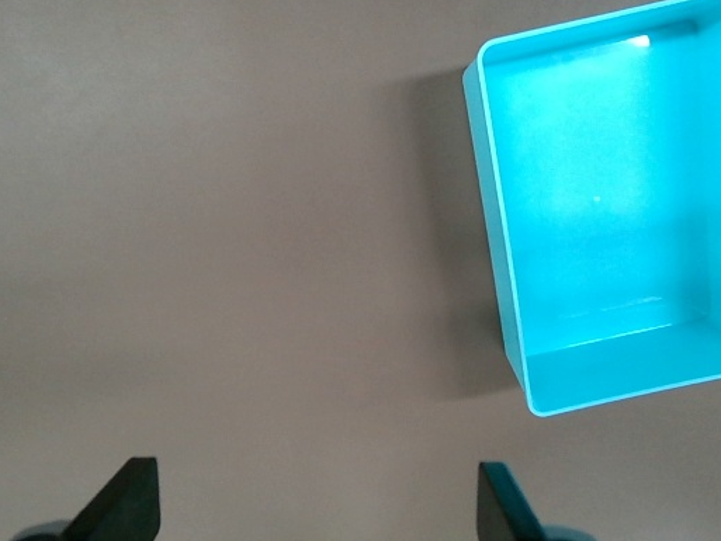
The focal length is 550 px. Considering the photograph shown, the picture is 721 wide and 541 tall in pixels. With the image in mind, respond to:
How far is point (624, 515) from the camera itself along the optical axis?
0.632 meters

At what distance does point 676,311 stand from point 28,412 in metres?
0.696

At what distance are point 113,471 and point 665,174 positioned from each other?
659 mm

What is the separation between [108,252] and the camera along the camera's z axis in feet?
1.755

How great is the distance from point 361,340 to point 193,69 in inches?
12.16

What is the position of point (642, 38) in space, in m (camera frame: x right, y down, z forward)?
(0.263, -0.216, 0.503)

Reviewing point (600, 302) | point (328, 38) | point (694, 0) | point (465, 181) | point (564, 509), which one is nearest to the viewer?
point (694, 0)

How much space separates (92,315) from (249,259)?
17.2 cm

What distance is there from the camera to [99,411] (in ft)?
1.888

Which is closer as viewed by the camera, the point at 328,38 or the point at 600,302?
the point at 328,38

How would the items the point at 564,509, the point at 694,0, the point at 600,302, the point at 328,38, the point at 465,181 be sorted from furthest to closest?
the point at 564,509 > the point at 600,302 > the point at 465,181 > the point at 328,38 > the point at 694,0

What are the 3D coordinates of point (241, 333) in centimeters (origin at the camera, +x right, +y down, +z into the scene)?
(-12.3, 6.5, 56.0)

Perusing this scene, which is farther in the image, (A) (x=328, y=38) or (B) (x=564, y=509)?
(B) (x=564, y=509)

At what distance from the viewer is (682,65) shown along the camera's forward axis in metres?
0.511

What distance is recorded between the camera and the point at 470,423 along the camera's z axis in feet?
1.956

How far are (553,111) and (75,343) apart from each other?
53.0 cm

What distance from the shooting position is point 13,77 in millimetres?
493

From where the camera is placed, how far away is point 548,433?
60.3cm

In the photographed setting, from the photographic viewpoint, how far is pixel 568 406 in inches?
18.82

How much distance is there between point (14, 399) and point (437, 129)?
519 mm

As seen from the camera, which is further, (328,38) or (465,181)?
(465,181)

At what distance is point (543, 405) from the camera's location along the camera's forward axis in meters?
0.487

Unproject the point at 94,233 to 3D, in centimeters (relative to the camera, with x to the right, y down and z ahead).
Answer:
(-26.0, -3.6, 53.0)
